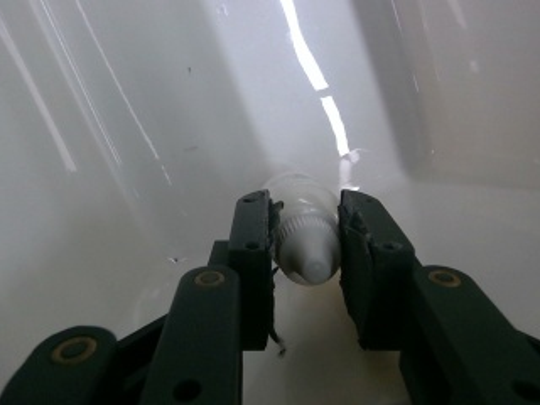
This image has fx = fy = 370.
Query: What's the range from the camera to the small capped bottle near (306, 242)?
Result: About 9.5cm
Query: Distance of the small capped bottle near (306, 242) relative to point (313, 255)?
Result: About 0.4cm
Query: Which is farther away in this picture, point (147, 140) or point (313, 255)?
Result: Point (147, 140)
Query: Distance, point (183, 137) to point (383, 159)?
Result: About 10.0cm
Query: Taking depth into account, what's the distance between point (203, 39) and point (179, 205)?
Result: About 7.9cm
